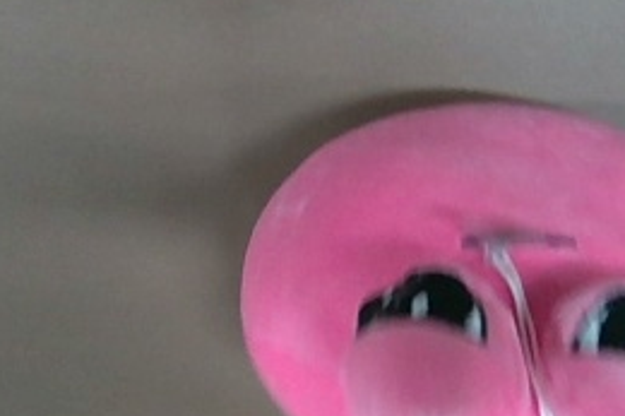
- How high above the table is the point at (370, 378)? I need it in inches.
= 7.0
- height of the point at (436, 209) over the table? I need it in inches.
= 4.4
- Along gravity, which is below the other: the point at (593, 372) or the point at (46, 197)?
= point at (46, 197)
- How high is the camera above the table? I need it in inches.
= 15.4
